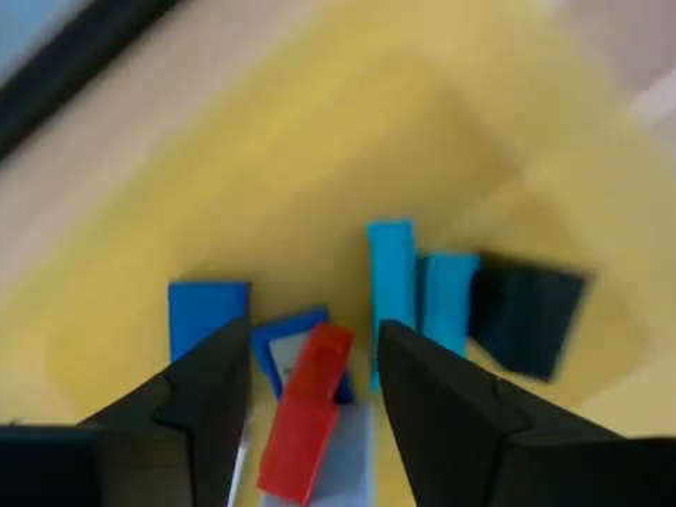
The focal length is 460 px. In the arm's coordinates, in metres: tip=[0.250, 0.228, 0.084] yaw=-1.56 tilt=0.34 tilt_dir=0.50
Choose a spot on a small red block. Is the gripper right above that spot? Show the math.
Small red block: pixel (306, 409)
Where the gripper would land: (329, 291)
Gap right in the image ≈ -0.003 m
Gap up in the image ≈ -0.024 m
Image right, in the arm's axes = (cos(yaw), sin(yaw)) = (cos(-1.56), sin(-1.56)) = (0.011, -1.000)
Image up, in the arm's axes = (-sin(yaw), cos(yaw)) = (1.000, 0.011)
Move = gap right · image right + gap up · image up = -0.003 · (0.011, -1.000) + (-0.024) · (1.000, 0.011) = (-0.024, 0.003) m
Target = tip + move = (0.250, 0.228) + (-0.024, 0.003) = (0.226, 0.231) m
Length of the move = √((-0.024)² + 0.003²) = 0.024 m
Lined up (within 0.02 m)? 0.024 ≥ 0.02, so no
